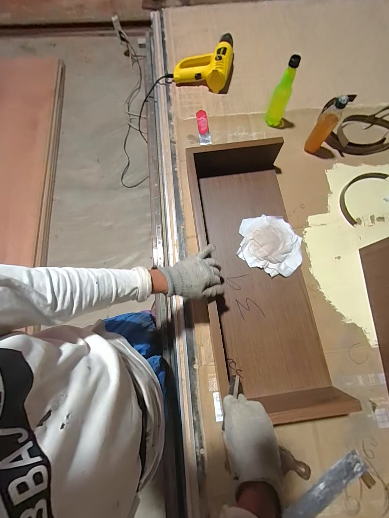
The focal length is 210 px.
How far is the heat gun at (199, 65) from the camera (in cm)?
81.1
